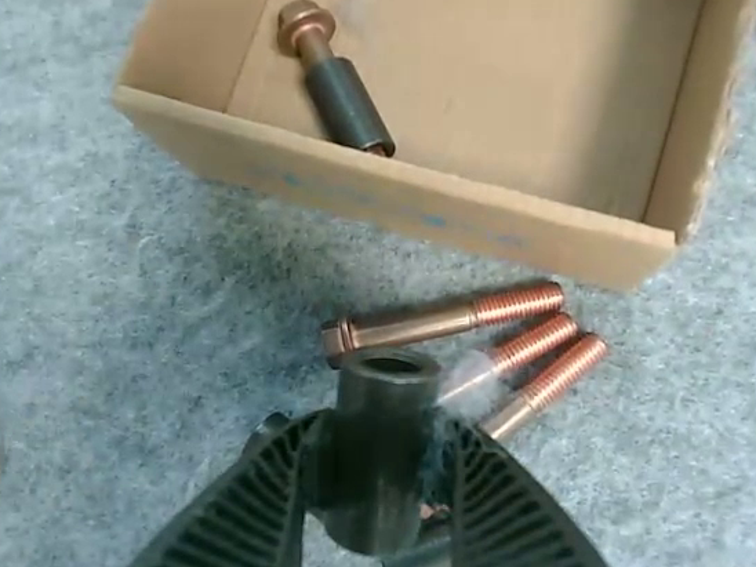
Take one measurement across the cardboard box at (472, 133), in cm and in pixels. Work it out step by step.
Physical size: about 15.3 cm
Opposite edges: (146, 133), (720, 133)
Size in the image = 720 - 146 = 574 px
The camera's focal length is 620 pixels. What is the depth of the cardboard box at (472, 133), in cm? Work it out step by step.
Distance = focal length * physical size / size in the image = 620 * 15.3 / 574 = 16.5 cm
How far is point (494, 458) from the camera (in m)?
0.108
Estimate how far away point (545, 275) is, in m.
0.196
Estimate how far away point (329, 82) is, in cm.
19.8
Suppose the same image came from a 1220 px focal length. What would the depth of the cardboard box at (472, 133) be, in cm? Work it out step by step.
Distance = focal length * physical size / size in the image = 1220 * 15.3 / 574 = 32.5 cm
